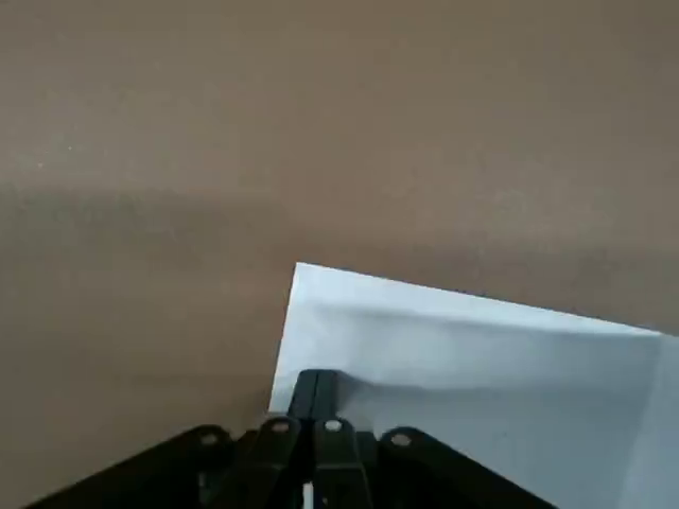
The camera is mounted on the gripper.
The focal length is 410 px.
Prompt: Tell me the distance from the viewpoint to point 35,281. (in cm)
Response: 15 cm.

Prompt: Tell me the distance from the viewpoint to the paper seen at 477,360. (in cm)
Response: 16 cm.

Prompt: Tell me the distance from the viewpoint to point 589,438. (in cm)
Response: 16 cm.

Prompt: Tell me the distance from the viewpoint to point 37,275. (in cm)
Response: 15 cm.

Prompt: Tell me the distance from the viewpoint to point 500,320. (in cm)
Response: 16 cm.

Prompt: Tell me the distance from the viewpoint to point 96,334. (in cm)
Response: 15 cm.

